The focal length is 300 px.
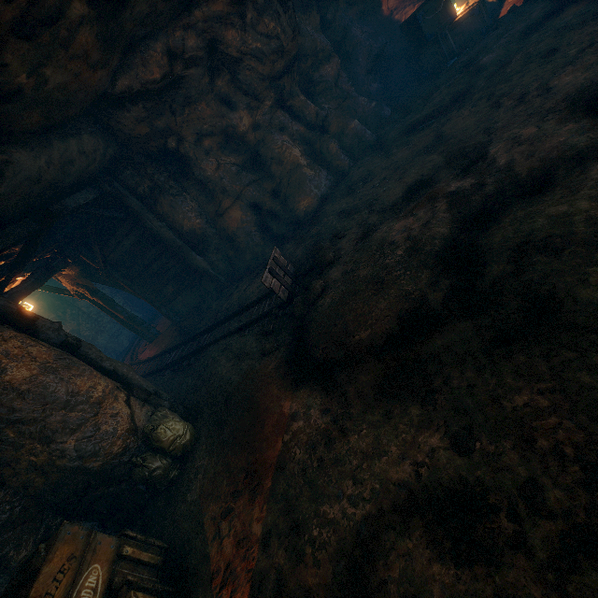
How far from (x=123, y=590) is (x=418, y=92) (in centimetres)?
1294

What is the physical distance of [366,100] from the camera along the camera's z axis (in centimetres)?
1026

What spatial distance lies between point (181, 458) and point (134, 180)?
7200 mm

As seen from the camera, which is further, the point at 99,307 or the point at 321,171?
the point at 99,307

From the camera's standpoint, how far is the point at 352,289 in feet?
14.0

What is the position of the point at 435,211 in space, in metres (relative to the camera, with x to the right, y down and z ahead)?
(1.93, -1.23, 4.22)

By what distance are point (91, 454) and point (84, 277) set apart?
25.2 ft

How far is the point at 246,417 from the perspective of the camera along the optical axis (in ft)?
13.1

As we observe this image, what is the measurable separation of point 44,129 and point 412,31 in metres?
11.5

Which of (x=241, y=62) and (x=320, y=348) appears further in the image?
(x=241, y=62)

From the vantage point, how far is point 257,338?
5.61m

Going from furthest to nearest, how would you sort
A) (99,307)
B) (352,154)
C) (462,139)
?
(99,307) > (352,154) > (462,139)

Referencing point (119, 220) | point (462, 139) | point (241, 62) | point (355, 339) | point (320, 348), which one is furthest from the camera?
point (119, 220)

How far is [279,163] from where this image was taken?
8781 millimetres

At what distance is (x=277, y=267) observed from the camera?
18.6ft

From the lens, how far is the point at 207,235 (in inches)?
355

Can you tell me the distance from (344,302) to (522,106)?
14.0 ft

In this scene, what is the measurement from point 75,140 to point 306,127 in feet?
20.4

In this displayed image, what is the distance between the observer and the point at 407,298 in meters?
3.54

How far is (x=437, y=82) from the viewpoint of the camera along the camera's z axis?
28.8 ft

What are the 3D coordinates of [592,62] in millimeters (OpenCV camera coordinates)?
(4139, -3336, 4211)

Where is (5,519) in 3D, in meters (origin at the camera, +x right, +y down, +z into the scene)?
(-3.69, 2.77, 3.75)

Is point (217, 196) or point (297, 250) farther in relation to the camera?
point (217, 196)
